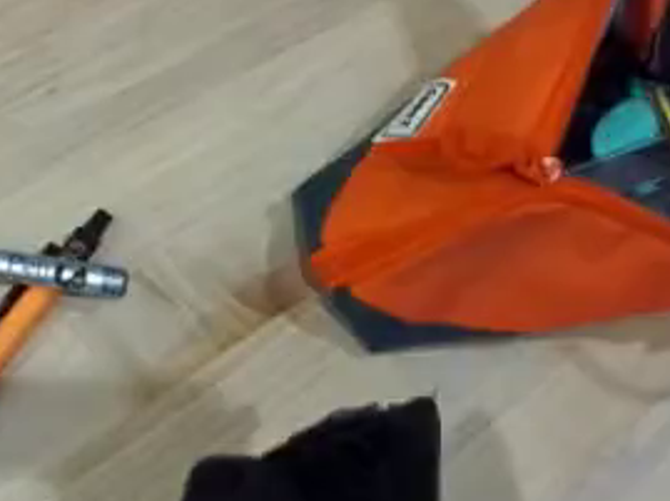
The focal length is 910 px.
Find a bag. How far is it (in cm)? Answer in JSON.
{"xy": [481, 233], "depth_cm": 32.3}
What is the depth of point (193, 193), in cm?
35.9
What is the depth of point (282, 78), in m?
0.381
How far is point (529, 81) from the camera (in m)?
0.324
